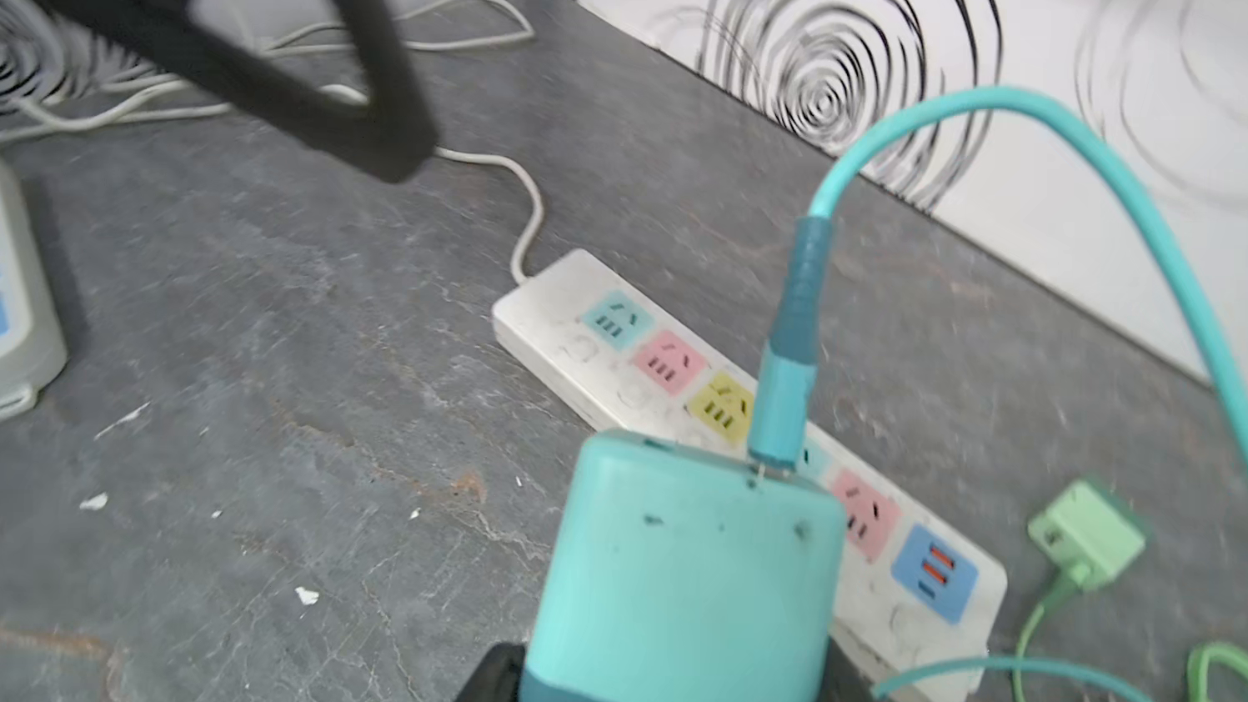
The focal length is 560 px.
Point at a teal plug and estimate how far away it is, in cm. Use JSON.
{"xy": [687, 601], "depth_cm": 7.7}
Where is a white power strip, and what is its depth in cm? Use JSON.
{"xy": [609, 351], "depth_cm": 32.7}
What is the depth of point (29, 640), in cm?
23.4
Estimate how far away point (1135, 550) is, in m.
0.296
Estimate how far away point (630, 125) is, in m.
0.532
